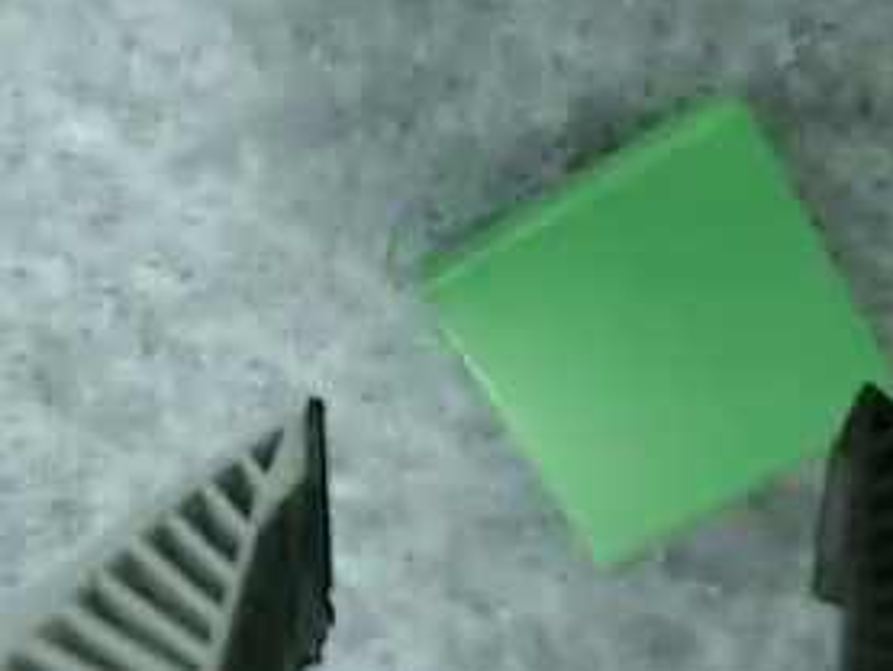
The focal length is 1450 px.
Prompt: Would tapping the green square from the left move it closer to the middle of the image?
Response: no

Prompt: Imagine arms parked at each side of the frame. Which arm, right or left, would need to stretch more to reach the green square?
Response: left

